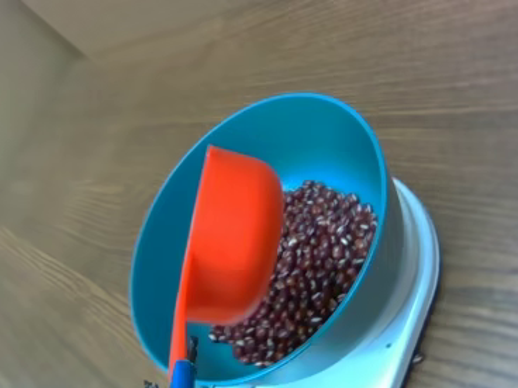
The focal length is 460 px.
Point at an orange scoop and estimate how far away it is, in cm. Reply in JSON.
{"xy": [237, 215], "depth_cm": 14.0}
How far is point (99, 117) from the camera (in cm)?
72.2
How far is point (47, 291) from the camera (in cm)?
59.8
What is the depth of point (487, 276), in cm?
24.8
